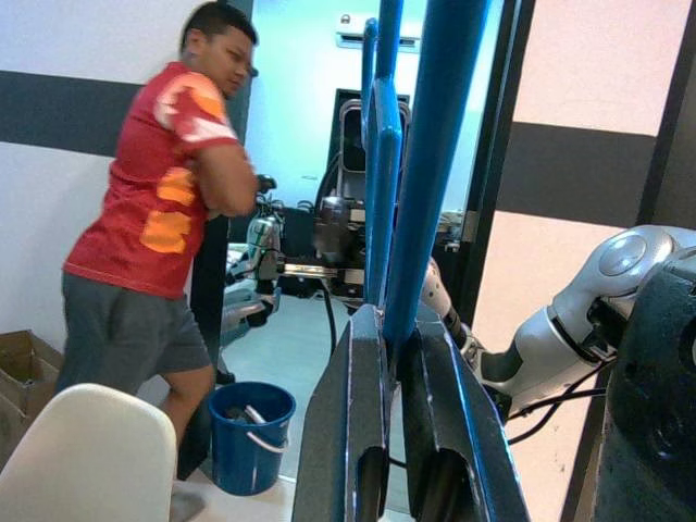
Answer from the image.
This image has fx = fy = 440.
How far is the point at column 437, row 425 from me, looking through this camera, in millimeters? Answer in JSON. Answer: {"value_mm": 67}
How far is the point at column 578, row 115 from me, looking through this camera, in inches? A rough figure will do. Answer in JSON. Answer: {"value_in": 40}
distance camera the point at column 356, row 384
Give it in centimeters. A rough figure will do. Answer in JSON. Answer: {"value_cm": 8}
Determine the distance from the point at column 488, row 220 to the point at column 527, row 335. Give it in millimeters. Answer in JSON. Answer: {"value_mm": 741}
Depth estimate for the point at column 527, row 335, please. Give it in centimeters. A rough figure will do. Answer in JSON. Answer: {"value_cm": 38}
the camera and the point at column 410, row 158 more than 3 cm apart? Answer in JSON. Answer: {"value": true}
